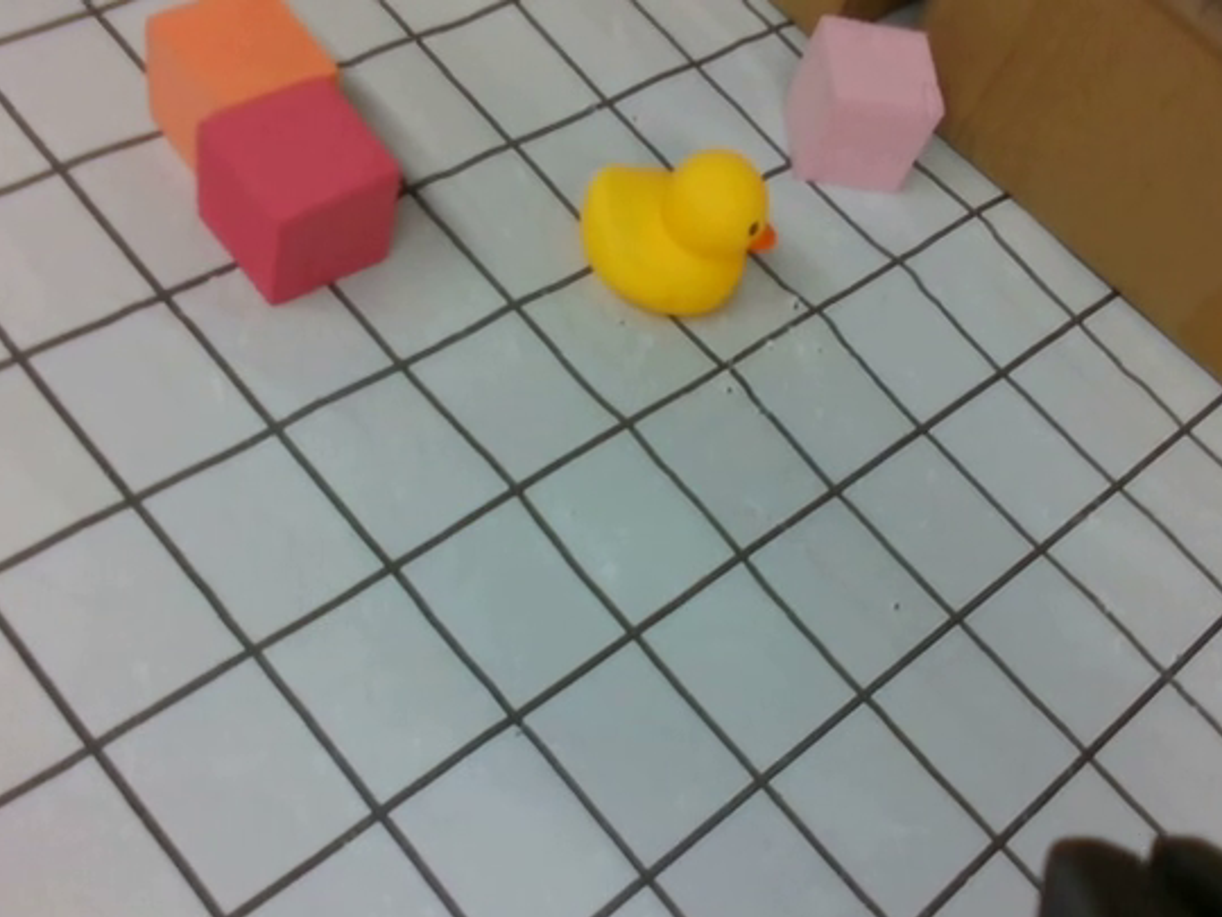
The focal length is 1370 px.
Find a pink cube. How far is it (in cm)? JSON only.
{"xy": [865, 103], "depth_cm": 41.0}
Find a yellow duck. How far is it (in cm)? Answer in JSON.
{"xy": [670, 234], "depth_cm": 37.9}
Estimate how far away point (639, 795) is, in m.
0.322
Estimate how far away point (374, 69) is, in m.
0.413
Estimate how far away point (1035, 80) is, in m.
0.428
